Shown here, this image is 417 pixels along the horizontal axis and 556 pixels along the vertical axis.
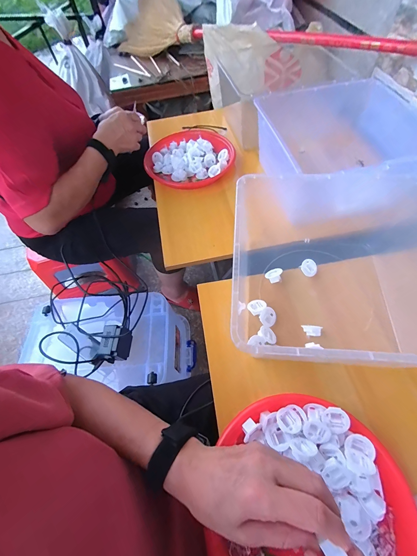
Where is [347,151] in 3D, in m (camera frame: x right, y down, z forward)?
(0.379, -0.346, 0.676)

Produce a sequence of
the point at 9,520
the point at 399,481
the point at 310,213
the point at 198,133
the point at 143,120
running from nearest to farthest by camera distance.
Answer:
the point at 9,520 < the point at 399,481 < the point at 310,213 < the point at 143,120 < the point at 198,133

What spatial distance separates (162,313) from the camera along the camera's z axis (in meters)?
0.708

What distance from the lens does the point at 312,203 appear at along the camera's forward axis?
1.738 feet

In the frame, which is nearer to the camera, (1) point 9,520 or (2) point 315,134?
(1) point 9,520

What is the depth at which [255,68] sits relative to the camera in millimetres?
790

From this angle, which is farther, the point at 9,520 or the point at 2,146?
the point at 2,146

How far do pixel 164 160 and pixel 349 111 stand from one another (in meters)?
0.481

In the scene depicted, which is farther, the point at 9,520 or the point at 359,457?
the point at 359,457

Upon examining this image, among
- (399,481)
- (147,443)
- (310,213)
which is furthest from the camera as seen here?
(310,213)

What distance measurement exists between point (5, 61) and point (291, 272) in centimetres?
59.2

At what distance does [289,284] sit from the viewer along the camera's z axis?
1.542 feet

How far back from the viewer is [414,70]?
0.583 metres

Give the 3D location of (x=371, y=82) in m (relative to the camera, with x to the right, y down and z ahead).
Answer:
(0.381, -0.457, 0.580)

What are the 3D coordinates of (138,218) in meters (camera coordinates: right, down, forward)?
(-0.173, -0.147, 0.617)

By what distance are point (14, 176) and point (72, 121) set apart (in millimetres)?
184

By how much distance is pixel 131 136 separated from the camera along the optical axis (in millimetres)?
565

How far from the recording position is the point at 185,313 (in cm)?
98.1

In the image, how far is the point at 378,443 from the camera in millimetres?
313

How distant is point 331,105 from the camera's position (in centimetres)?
60.1

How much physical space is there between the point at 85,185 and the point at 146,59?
83.0cm

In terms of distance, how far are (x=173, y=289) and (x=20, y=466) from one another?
2.468 feet

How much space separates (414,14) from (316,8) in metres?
0.499
